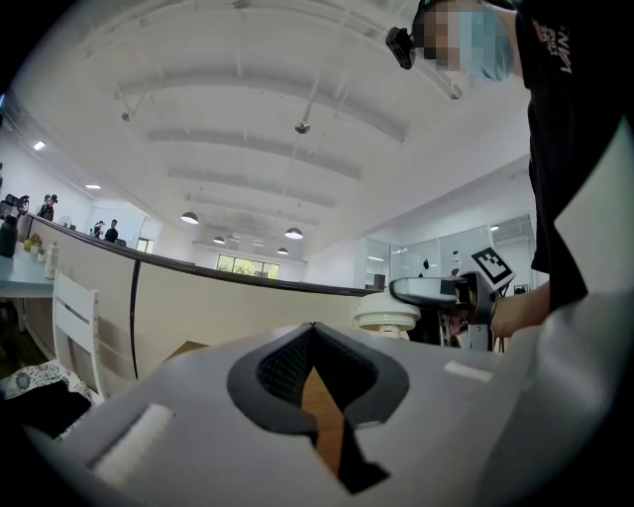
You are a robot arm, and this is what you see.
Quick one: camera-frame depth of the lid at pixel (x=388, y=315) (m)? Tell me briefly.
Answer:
Roughly 0.15 meters from the viewpoint.
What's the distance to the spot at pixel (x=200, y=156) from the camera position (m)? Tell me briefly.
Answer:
Somewhere near 2.85 meters.
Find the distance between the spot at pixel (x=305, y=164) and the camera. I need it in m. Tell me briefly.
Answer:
3.30 meters, roughly.
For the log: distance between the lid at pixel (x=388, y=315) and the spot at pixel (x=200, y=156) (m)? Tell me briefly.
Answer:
The distance is about 4.72 meters.
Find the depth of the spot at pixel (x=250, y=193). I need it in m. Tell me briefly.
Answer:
Close to 4.26 meters.
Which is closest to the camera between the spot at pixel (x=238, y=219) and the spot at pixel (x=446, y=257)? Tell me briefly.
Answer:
Closer: the spot at pixel (x=446, y=257)
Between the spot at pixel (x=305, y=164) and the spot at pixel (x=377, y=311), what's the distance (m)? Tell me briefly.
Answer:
Estimated: 3.84 meters.
